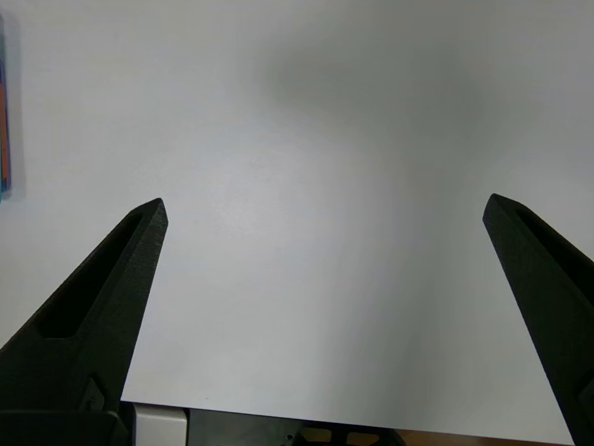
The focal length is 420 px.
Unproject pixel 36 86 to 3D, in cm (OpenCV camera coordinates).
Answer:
(-16.4, -8.5, 26.0)

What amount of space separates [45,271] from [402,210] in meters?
0.256

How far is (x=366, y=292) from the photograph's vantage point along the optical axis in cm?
30.3

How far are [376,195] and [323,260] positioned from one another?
0.190 ft

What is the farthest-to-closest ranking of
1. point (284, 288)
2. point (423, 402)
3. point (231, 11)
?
1. point (423, 402)
2. point (284, 288)
3. point (231, 11)

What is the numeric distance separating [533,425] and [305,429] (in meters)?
0.198

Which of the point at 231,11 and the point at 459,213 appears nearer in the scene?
the point at 231,11

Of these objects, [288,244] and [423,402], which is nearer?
[288,244]

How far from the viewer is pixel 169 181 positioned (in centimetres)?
27.8

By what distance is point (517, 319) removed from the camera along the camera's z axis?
1.027 feet

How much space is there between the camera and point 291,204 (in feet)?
0.930

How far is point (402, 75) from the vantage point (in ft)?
0.860

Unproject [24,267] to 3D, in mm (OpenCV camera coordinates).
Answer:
(-194, 32, 293)

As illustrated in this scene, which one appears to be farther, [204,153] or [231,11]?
[204,153]

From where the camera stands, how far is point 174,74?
10.20 inches

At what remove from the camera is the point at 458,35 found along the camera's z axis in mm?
257

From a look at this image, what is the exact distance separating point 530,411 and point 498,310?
0.102 metres

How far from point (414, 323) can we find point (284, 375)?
10.7cm

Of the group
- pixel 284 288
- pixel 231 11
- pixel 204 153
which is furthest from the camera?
pixel 284 288

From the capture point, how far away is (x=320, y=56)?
0.847 feet

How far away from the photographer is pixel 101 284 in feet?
0.324

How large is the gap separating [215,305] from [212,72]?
0.160 meters

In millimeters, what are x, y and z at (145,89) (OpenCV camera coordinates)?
(-95, -83, 261)
